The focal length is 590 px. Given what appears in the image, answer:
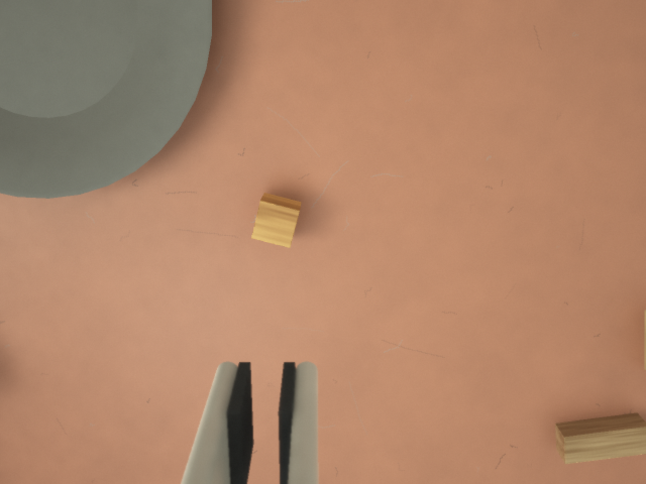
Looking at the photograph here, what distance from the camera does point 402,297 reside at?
0.384 m

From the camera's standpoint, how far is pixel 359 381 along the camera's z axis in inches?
15.77

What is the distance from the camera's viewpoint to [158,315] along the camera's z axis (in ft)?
1.272

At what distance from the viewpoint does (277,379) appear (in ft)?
1.314

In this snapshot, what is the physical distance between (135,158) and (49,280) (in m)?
0.109

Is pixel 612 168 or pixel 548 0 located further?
pixel 612 168

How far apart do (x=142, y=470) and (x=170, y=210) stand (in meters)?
0.194

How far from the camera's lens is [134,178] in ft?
1.189

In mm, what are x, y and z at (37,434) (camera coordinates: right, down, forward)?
(-200, 135, 413)

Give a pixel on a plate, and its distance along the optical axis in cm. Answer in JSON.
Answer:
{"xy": [94, 88], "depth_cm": 34.3}

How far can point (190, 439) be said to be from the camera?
1.358ft

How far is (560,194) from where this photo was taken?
0.364 metres

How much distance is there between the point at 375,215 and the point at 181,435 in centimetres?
20.6

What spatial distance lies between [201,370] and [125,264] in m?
0.087

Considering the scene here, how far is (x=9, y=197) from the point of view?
14.41 inches

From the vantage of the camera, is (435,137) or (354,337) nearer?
(435,137)

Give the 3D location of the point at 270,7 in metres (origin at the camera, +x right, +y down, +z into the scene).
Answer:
(-0.030, -0.133, 0.335)

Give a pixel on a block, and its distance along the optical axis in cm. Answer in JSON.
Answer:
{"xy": [276, 220], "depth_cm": 34.5}
